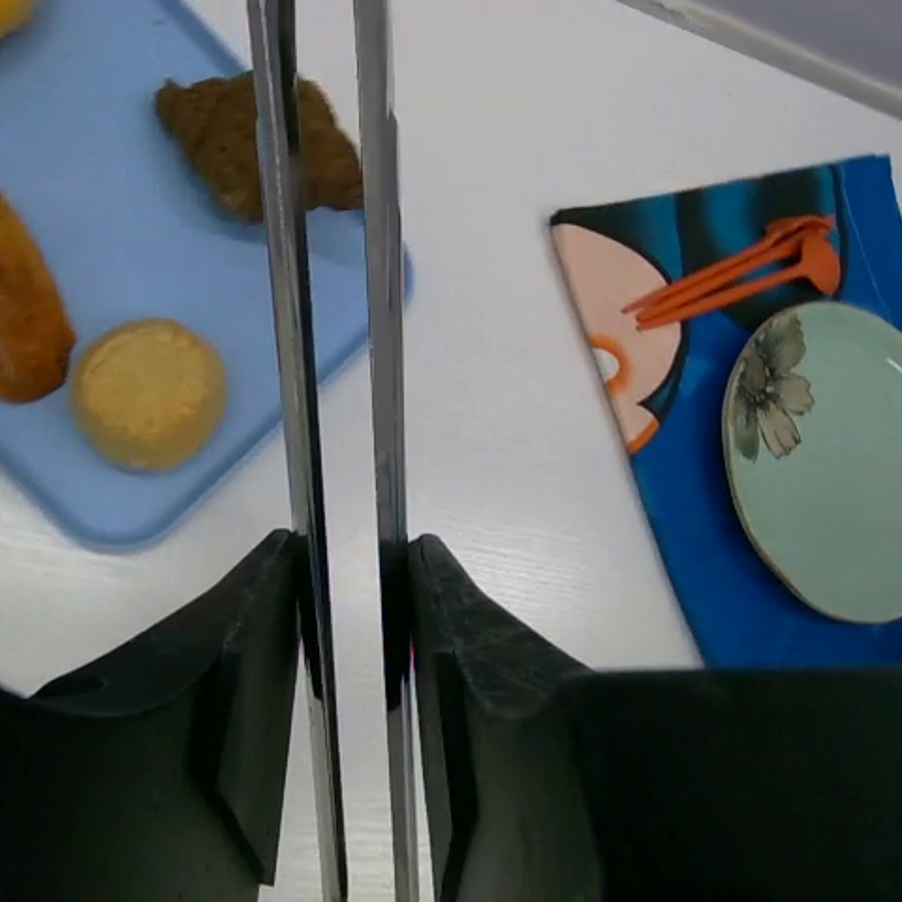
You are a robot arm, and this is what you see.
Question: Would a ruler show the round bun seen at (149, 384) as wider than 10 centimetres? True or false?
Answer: False.

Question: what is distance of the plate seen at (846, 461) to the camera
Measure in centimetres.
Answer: 46.0 centimetres or so.

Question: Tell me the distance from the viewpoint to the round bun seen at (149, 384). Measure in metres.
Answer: The round bun seen at (149, 384) sits about 0.306 metres away.

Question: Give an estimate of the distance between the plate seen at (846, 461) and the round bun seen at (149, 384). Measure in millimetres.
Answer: Estimated: 420 millimetres.

